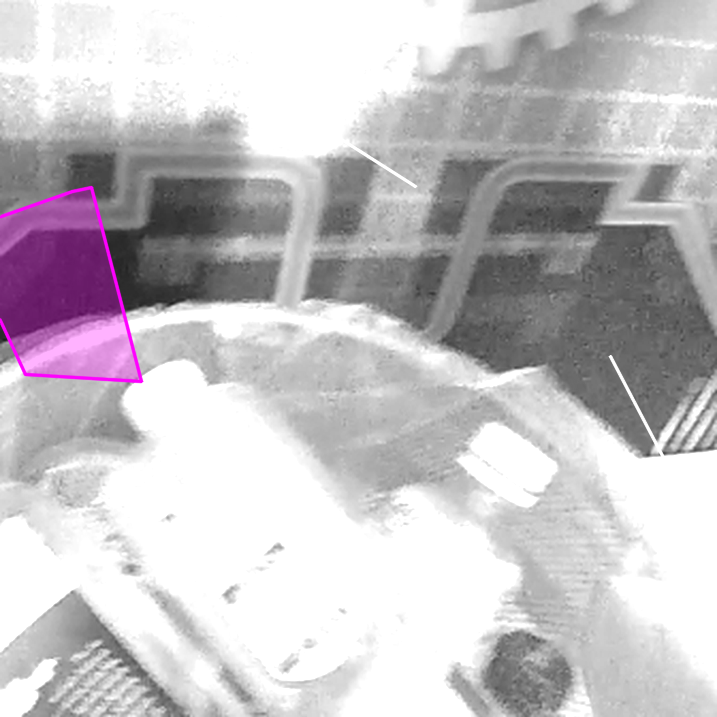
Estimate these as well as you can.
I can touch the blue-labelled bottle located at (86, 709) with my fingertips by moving 0.044 metres left, 0.095 metres down and 0.060 metres forward.
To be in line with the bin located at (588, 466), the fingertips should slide 0.110 metres right.
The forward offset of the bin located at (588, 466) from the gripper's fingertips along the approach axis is 0.174 metres.
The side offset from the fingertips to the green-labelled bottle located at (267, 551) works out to 0.003 metres left.
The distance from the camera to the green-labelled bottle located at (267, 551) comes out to 0.250 metres.
